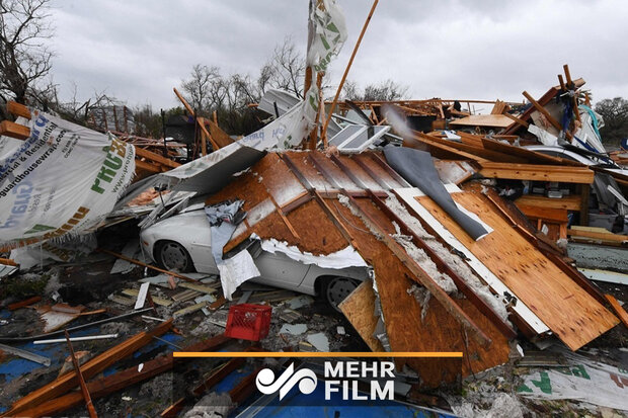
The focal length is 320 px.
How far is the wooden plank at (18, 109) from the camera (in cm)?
391.6
